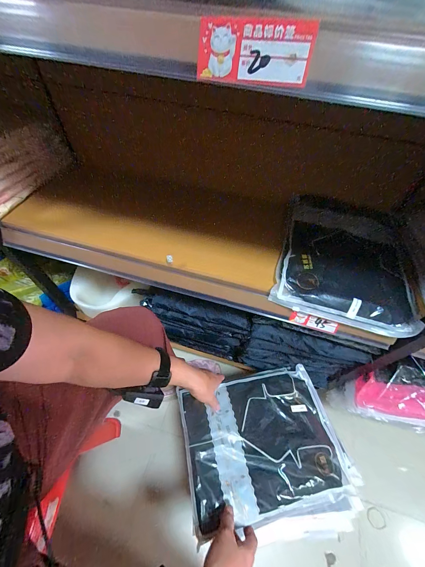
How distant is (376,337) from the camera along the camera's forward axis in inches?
16.81

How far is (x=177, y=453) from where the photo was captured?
711 millimetres

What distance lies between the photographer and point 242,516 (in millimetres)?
409

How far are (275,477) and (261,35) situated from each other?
25.02 inches

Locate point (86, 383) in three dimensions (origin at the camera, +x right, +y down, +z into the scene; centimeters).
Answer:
(-18.6, 14.8, 34.2)

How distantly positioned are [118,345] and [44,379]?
0.096 m

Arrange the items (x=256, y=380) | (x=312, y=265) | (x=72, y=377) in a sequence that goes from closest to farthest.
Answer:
(x=72, y=377), (x=312, y=265), (x=256, y=380)

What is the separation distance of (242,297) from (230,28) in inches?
14.48

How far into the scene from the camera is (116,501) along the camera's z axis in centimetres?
64.9

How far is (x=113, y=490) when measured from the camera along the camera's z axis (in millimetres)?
664

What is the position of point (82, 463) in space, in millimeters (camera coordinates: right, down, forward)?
(-388, 535, 689)

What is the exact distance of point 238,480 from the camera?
1.447 ft

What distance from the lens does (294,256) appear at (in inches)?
18.57

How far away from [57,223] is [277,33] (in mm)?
603

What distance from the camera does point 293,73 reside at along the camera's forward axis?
179 millimetres

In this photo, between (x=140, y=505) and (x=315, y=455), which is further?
(x=140, y=505)

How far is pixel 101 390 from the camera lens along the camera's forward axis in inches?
16.69

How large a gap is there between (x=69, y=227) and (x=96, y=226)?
67 mm

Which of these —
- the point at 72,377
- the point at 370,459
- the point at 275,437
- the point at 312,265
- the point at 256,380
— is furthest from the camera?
the point at 370,459

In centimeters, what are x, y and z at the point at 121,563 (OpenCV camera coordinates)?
(-22.3, 68.4, 56.7)

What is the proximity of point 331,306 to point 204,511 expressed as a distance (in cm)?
42.3

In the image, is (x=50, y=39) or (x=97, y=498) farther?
(x=97, y=498)

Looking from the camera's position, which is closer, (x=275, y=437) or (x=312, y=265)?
(x=312, y=265)
